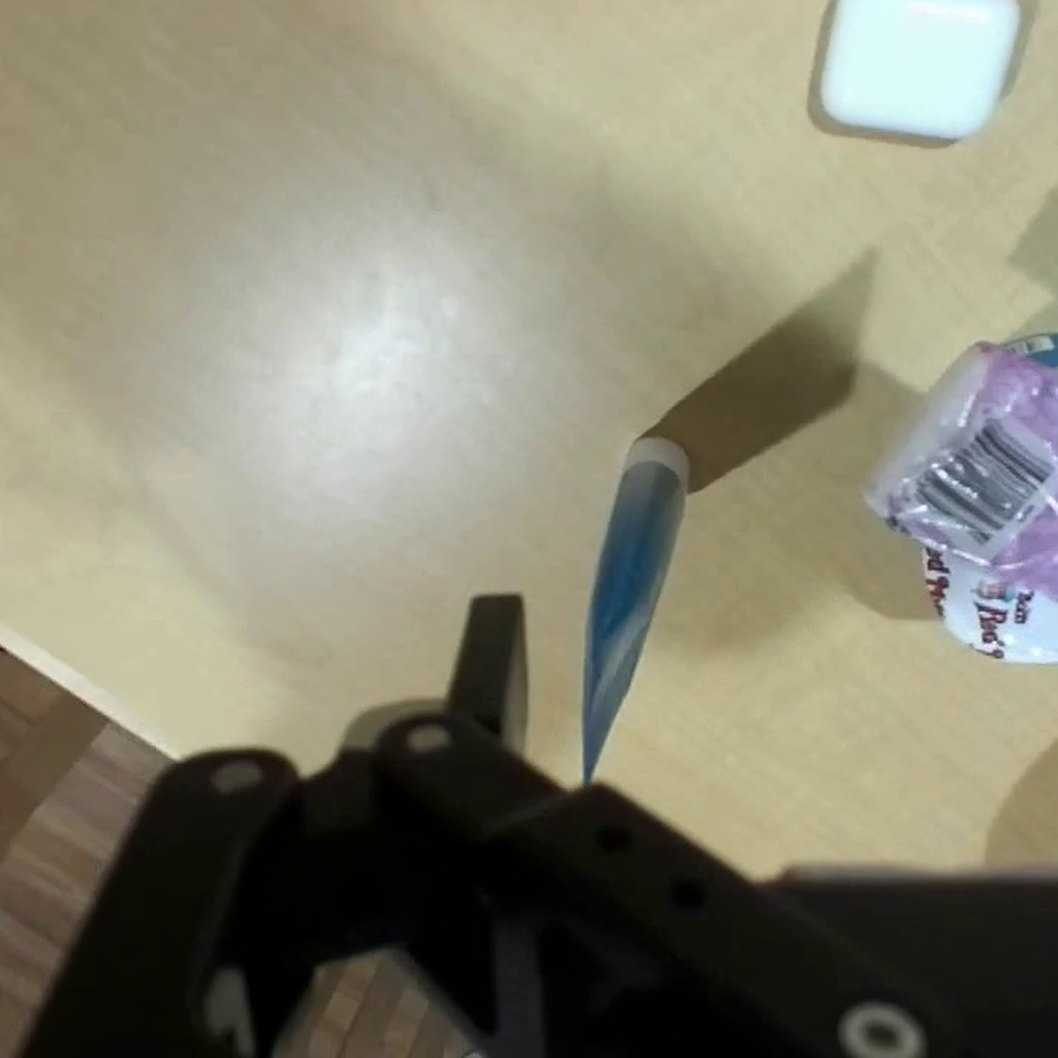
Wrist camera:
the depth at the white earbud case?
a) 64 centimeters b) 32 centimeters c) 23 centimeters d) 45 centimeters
b) 32 centimeters
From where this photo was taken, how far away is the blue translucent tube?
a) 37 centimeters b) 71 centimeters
a) 37 centimeters
